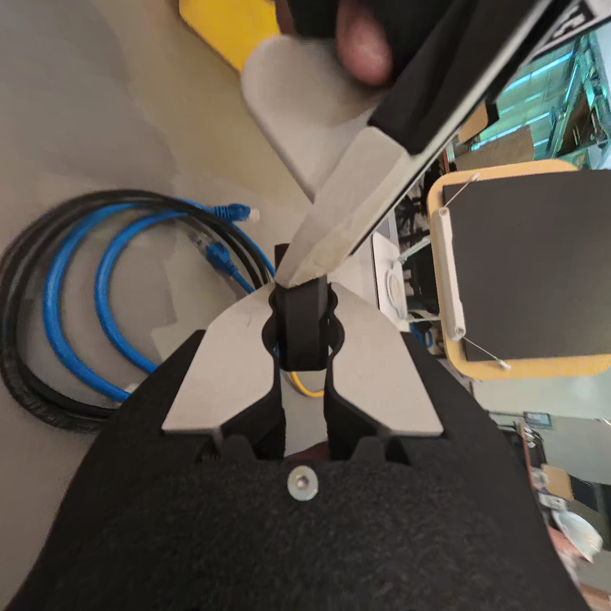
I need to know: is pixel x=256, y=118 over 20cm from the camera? No.
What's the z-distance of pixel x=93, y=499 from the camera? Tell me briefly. Pixel x=93, y=499 lies at roughly 5.0cm from the camera.
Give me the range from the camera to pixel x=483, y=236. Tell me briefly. The camera sees pixel x=483, y=236 at a depth of 40.4cm.
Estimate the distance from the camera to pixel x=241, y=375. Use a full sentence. Seen from the camera, pixel x=241, y=375 lies at a depth of 7.6cm.
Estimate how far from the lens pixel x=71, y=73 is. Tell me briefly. The scene depth at pixel x=71, y=73 is 15.5cm.
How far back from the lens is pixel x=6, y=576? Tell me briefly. The distance from the camera to pixel x=6, y=576 is 11.1cm.
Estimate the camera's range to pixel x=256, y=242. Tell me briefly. The distance from the camera to pixel x=256, y=242 is 26.0cm.
